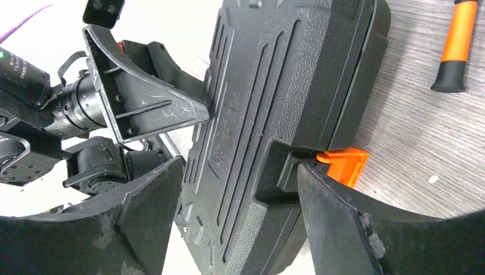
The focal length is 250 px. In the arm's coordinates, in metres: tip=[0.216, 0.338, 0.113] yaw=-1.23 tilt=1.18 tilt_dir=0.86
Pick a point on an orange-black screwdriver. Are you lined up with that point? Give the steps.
Orange-black screwdriver: at (448, 83)
Spot straight below the gripper: (255, 165)
Error right in the picture ≈ 0.086 m
Error up in the picture ≈ 0.048 m
Picture right, in the arm's axes = (cos(yaw), sin(yaw)) = (cos(-1.23), sin(-1.23)) = (0.334, -0.942)
Picture up, in the arm's axes = (-sin(yaw), cos(yaw)) = (0.942, 0.334)
Move = error right × picture right + error up × picture up = 0.086 × (0.334, -0.942) + 0.048 × (0.942, 0.334) = (0.074, -0.065) m
Target = tip + move = (0.216, 0.338) + (0.074, -0.065) = (0.290, 0.273) m
Distance to move = √(0.074² + (-0.065)²) = 0.098 m
Lined up (within 0.02 m)? 0.098 ≥ 0.02, so no
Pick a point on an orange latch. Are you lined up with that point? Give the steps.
Orange latch: at (348, 160)
Spot straight below the gripper: (255, 165)
Error right in the picture ≈ 0.036 m
Error up in the picture ≈ 0.003 m
Picture right, in the arm's axes = (cos(yaw), sin(yaw)) = (cos(-1.23), sin(-1.23)) = (0.334, -0.942)
Picture up, in the arm's axes = (-sin(yaw), cos(yaw)) = (0.942, 0.334)
Move = error right × picture right + error up × picture up = 0.036 × (0.334, -0.942) + 0.003 × (0.942, 0.334) = (0.015, -0.033) m
Target = tip + move = (0.216, 0.338) + (0.015, -0.033) = (0.231, 0.305) m
Distance to move = √(0.015² + (-0.033)²) = 0.036 m
Lined up (within 0.02 m)? 0.036 ≥ 0.02, so no
